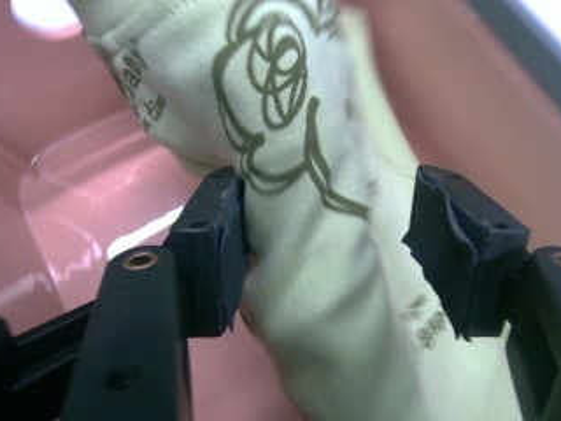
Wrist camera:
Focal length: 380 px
Measured from the camera, the spot at pixel <554, 67> is 11cm away.
In the comparison between the spot at pixel <67, 18> and the spot at pixel <2, 179>, the closer to the camera is the spot at pixel <67, 18>.
The depth of the spot at pixel <0, 48> is 14cm.
Along the camera's viewing axis, the spot at pixel <109, 197> is 19cm out.
The depth at the spot at pixel <27, 62> is 15cm.
The estimated depth of the spot at pixel <481, 49> from the camera is 13cm.
